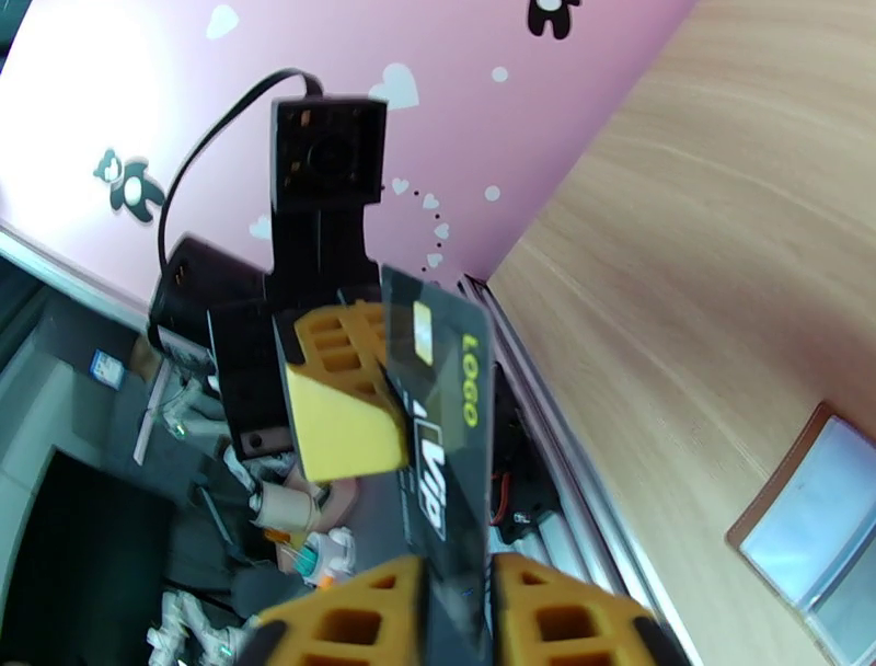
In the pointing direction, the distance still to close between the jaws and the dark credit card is 0.7 inches.
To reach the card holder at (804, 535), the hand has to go right.
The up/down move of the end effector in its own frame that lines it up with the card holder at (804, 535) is 3.6 inches down.
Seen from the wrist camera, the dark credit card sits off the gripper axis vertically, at 1.9 inches up.
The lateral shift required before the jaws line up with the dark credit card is 0.2 inches to the left.
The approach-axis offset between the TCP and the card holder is 2.1 inches.
